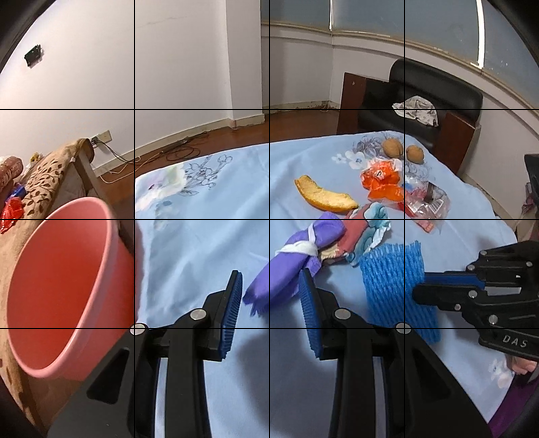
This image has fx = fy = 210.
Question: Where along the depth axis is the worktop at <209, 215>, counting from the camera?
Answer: Maybe 207 mm.

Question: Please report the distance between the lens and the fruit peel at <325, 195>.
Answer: About 214 mm.

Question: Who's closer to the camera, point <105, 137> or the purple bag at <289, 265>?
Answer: Going with the purple bag at <289, 265>.

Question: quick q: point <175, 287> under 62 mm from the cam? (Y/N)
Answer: N

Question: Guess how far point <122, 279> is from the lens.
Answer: That's 140 mm.

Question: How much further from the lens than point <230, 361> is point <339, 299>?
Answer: Point <339, 299> sits 32 mm further back.

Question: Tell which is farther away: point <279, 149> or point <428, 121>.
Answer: Point <428, 121> is further away.

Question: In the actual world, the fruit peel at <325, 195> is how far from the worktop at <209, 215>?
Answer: Somewhere around 123 mm.

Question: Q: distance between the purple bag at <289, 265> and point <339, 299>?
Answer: approx 52 mm

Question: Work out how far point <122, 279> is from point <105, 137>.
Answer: Looks like 1605 mm.

